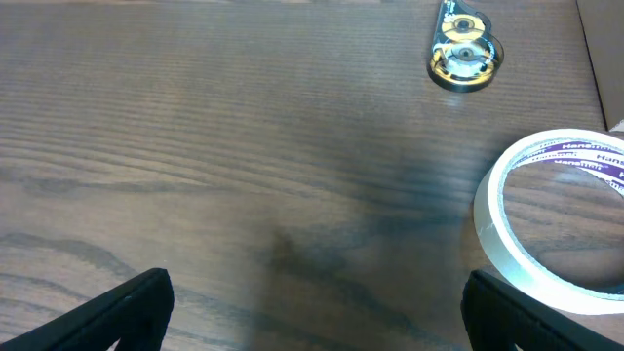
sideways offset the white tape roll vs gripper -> Compared with the fingertips, the white tape roll sits off to the side by 14.8 centimetres to the right.
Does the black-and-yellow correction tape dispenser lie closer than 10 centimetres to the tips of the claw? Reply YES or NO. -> NO
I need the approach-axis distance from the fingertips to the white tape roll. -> Measured along the approach axis, the fingertips are short of the white tape roll by 8.7 centimetres.
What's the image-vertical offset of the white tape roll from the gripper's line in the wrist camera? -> The TCP, moving up or down in the tool frame to center on the white tape roll, needs to go 1.0 centimetres up.
